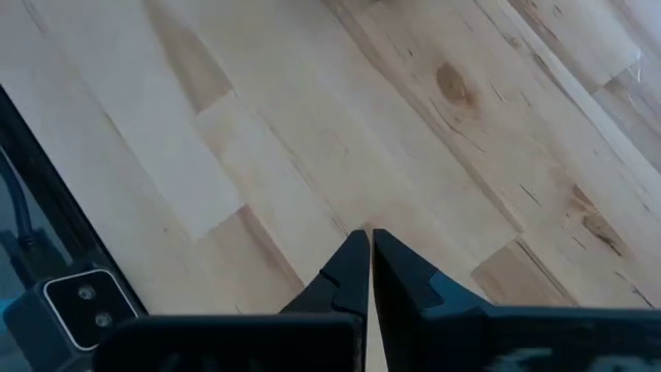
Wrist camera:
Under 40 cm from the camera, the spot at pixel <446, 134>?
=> yes
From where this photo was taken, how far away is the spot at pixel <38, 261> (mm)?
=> 187 mm
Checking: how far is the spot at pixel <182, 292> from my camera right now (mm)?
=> 217 mm
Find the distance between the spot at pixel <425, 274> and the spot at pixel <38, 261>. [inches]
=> 8.7 in
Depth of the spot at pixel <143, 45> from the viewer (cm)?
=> 23.5 cm
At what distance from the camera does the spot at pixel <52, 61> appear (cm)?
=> 23.7 cm
